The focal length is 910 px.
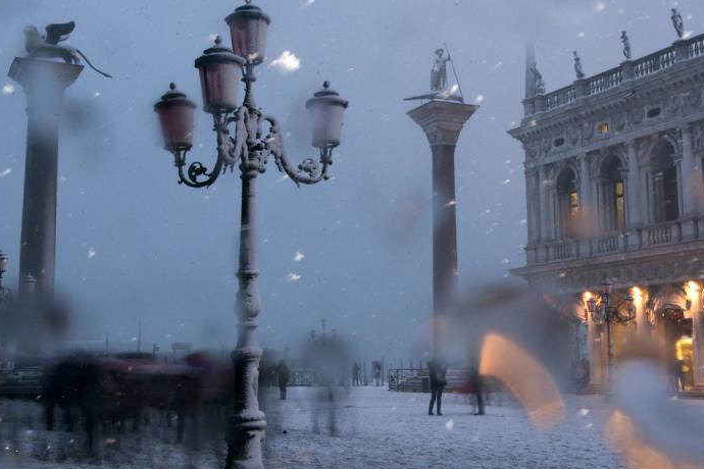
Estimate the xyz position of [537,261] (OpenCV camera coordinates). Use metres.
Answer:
(7.76, 1.13, 37.98)

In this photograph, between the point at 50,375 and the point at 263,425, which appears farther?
the point at 50,375

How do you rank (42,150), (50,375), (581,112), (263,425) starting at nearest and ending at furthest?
(263,425) < (50,375) < (42,150) < (581,112)

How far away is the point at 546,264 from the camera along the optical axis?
3676cm

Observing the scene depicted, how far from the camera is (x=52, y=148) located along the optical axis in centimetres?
2852

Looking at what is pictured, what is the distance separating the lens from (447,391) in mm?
34178

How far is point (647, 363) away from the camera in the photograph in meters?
28.1

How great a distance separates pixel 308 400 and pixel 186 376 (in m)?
15.5

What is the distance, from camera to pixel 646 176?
108ft

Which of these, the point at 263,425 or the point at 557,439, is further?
the point at 557,439

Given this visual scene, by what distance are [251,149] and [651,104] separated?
27.5m

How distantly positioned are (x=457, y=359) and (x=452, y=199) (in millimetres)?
6167

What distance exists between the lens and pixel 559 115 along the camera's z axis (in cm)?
3682

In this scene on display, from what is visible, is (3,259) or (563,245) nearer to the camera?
(3,259)

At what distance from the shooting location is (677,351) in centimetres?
3167

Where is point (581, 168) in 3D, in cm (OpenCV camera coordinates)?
(910, -261, 3603)

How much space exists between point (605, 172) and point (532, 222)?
4.60 m

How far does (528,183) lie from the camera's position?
39.2 m

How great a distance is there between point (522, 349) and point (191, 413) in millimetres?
21339

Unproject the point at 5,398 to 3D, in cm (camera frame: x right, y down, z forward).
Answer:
(-1084, 513, 2857)

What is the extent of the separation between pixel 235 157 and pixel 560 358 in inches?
1192

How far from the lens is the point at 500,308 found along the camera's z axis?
39043 millimetres

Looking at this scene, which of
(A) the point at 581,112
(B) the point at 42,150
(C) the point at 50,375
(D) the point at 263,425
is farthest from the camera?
(A) the point at 581,112
